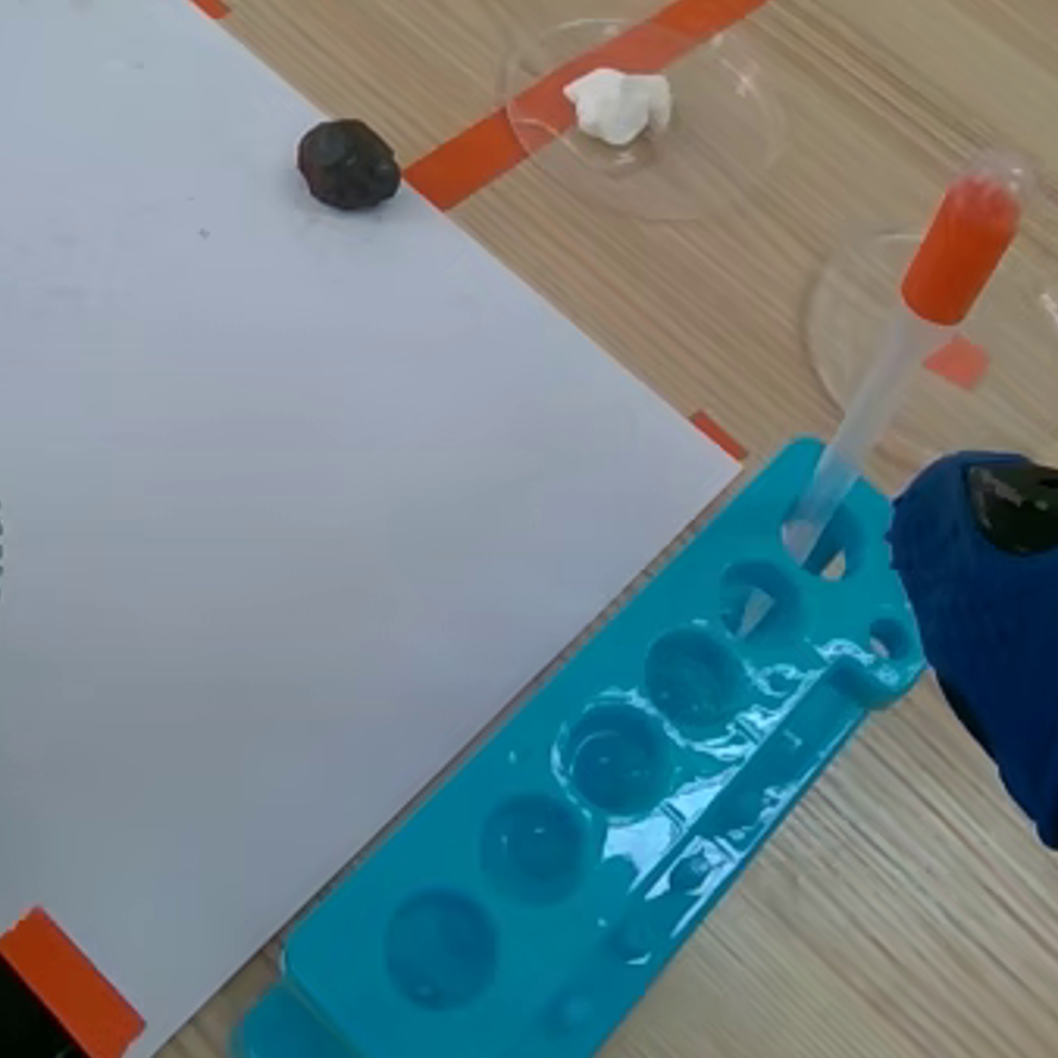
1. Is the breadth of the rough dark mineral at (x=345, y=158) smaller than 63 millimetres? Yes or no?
yes
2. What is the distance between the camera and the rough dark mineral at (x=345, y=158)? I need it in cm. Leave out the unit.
34.6
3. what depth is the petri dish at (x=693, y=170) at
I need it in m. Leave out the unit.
0.399
